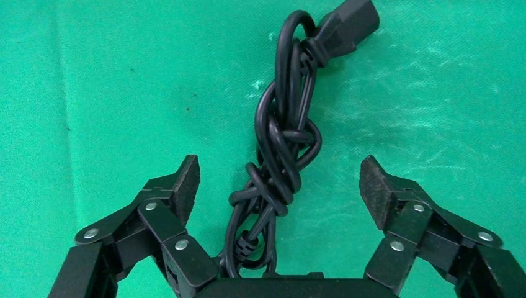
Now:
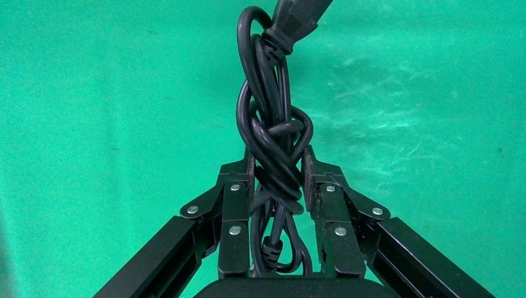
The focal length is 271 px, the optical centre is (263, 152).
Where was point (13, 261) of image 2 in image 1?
out of view
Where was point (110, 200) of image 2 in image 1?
[59, 189]
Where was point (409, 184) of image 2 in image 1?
hidden
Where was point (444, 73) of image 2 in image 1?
[486, 61]
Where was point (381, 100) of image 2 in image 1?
[399, 91]
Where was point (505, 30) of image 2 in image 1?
out of view
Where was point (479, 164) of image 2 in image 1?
[515, 182]
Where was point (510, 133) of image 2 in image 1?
out of view
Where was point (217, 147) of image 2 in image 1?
[188, 134]
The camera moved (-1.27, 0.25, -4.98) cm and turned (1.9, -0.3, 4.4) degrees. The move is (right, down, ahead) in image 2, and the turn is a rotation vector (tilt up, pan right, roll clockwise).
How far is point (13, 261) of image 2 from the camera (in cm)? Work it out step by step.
Same point in image 1: out of view, so can't triangulate
Depth by eye ≈ 32.7 cm
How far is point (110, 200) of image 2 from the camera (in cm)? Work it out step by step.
Same point in image 1: (59, 189)
Lens distortion: small
With the camera's turn undone = (59, 189) rotated by (-1.9, 0.3, -4.4) degrees = (64, 214)
Parallax in x = 64 − 110 = -46 px
Pixels from centre = 64 − 263 = -199 px
Depth = (focal length × move right − pixels from centre × move ahead) / parallax = (271 × (-1.27) − (-199) × (-4.98)) / (-46) = (-344.17 − 991.02) / (-46) = -1335.19 / (-46) = 29.0 cm
